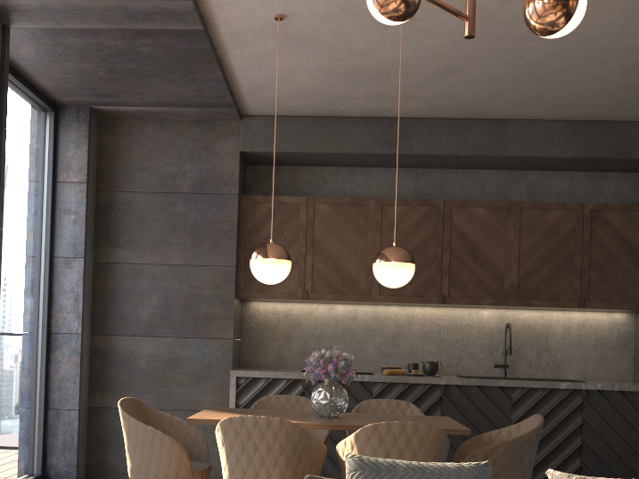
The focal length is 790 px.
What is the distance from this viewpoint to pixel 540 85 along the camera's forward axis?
580 cm

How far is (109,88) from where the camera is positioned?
5.89 metres

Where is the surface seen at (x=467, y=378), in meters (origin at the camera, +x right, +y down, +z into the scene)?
(1.17, 1.10, 6.20)

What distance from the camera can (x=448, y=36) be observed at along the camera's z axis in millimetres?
4950

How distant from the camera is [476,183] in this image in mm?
7022

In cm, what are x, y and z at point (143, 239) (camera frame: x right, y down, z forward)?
(-146, 0, 651)

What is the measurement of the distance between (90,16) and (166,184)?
6.91 ft

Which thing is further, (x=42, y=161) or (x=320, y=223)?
(x=320, y=223)

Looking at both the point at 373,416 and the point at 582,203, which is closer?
the point at 373,416

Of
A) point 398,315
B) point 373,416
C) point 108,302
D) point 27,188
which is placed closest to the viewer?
point 373,416

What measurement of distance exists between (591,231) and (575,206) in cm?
25

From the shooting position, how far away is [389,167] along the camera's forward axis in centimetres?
706

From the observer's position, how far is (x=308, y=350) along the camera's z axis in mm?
6849

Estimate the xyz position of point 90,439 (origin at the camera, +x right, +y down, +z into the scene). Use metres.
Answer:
(-1.90, 1.65, 6.30)

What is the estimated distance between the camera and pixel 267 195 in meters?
7.04

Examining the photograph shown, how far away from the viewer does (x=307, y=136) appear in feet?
21.7

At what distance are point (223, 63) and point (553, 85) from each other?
2309 millimetres

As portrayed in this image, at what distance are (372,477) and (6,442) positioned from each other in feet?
11.9

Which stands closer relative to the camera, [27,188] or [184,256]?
[27,188]

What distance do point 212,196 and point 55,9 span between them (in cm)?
229

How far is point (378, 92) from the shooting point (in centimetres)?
600

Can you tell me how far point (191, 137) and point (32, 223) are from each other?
1.50m

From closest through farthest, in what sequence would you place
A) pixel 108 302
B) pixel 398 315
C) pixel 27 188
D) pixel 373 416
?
pixel 373 416 → pixel 27 188 → pixel 108 302 → pixel 398 315
